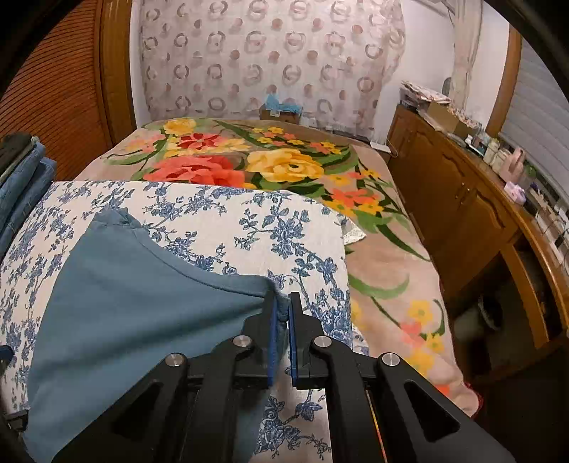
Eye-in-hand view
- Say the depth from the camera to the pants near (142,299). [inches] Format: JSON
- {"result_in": 5.6}
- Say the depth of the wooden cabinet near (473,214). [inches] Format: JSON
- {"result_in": 31.5}
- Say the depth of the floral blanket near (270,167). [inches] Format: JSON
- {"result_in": 31.6}
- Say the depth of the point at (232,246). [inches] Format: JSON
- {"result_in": 8.3}
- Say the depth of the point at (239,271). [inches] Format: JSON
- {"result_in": 7.6}
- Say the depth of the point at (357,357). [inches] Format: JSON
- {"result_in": 2.8}
